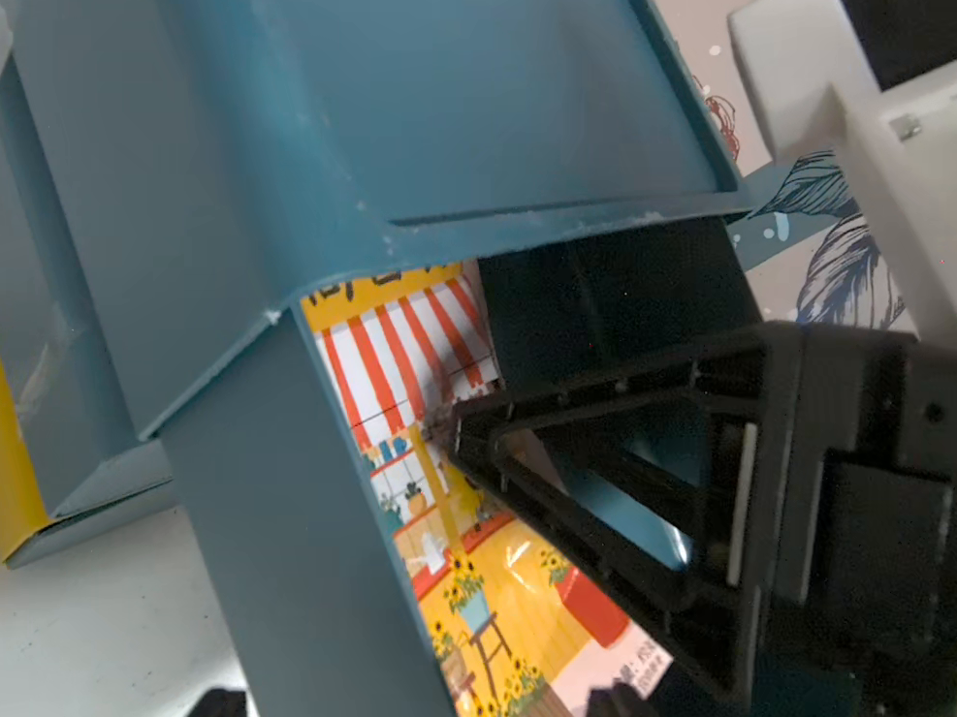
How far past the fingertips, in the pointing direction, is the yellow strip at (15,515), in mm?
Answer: 96 mm.
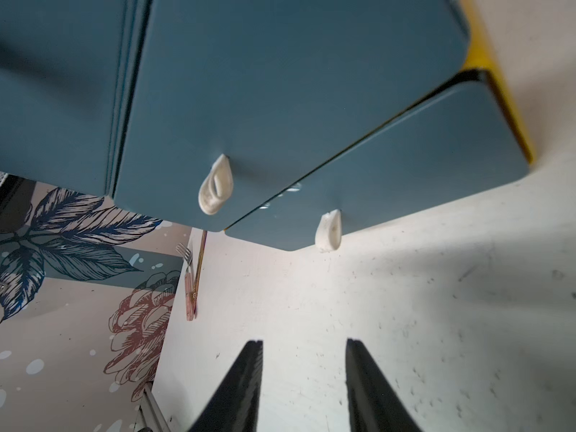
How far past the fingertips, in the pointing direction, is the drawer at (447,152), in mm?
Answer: 37 mm.
